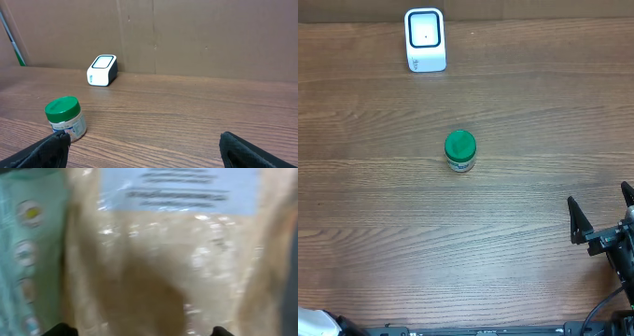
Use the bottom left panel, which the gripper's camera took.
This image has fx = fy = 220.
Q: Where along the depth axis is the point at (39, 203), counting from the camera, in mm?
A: 115 millimeters
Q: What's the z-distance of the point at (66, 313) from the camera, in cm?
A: 12.7 centimeters
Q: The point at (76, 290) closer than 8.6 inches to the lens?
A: yes
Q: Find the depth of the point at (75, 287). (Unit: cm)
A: 12.6 centimeters
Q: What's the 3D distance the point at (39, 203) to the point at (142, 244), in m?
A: 0.059 meters
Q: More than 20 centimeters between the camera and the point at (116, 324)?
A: no
